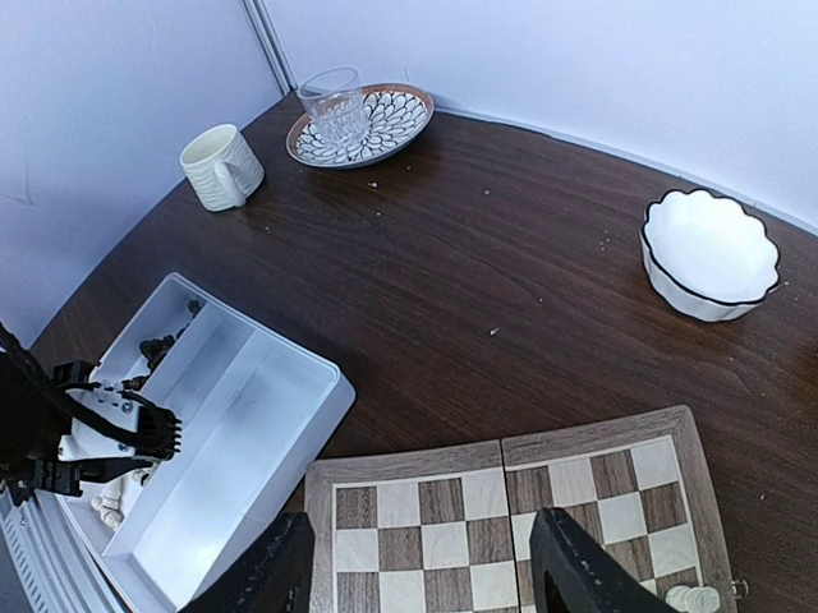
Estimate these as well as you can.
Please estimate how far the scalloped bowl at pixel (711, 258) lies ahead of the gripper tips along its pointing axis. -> around 27.4 centimeters
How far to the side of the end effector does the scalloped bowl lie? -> right 28.1 centimeters
